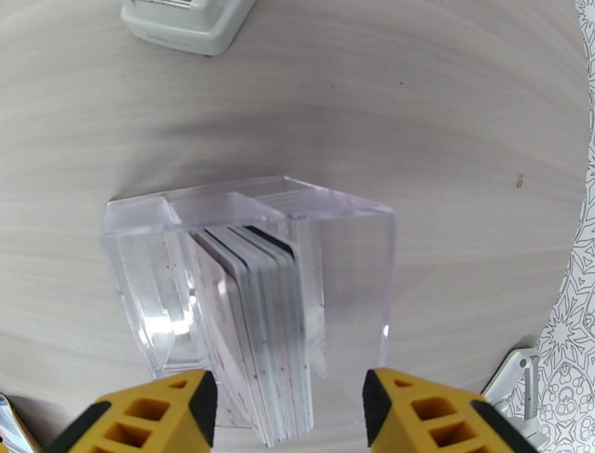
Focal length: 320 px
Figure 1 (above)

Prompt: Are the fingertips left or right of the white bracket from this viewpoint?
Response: right

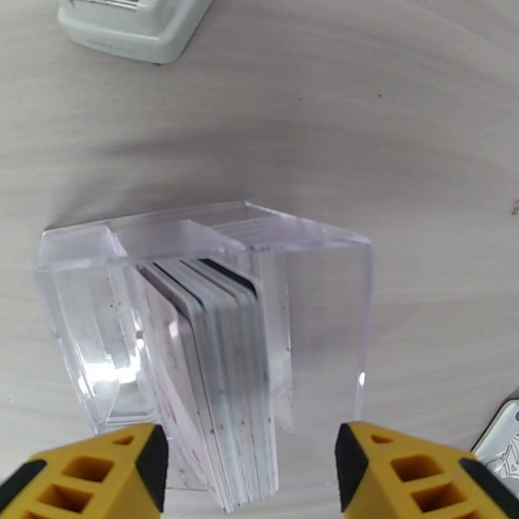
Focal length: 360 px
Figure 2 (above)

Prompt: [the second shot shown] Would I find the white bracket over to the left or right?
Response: left

